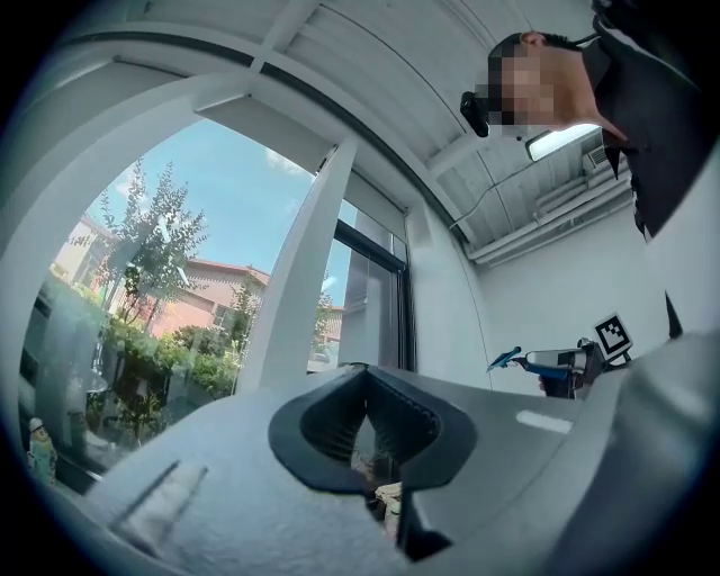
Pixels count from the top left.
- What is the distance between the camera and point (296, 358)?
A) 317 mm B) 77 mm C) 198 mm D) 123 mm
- A
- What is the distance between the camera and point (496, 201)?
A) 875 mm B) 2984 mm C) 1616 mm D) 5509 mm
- C
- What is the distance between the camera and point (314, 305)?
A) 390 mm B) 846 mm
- A
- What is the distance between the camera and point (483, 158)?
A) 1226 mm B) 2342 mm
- A
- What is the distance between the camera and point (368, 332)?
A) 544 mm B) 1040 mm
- B
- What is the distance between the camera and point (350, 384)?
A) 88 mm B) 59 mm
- A
